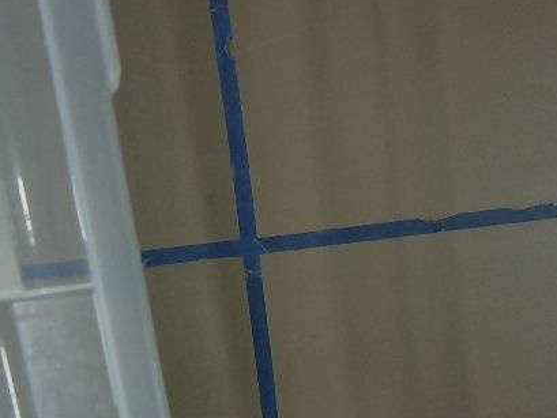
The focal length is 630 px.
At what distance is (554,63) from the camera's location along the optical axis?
0.361 m

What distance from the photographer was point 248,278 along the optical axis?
1.241ft

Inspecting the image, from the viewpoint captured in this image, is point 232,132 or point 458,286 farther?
point 458,286

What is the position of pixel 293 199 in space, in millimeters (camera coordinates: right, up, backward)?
(9, 6, -370)

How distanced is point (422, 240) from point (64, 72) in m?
0.263

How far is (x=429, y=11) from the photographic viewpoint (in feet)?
1.156

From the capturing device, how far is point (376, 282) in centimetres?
38.2

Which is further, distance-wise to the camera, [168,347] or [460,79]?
[168,347]

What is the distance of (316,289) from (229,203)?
2.92 inches

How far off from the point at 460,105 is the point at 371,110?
53mm

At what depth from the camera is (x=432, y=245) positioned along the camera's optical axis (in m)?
0.379

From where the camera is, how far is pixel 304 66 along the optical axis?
1.167 feet

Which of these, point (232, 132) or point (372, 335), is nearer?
point (232, 132)

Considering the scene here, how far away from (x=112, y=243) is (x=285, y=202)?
0.671ft

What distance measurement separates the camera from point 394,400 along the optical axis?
0.398m

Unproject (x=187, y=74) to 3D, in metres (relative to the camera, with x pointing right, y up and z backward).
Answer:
(-0.051, 0.075, -0.354)

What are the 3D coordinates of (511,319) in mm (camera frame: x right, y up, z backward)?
(146, -69, -390)

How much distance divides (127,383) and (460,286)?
259mm

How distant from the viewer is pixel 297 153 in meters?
0.365

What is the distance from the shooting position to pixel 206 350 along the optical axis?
0.386 meters

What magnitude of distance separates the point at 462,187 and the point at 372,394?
0.141 m
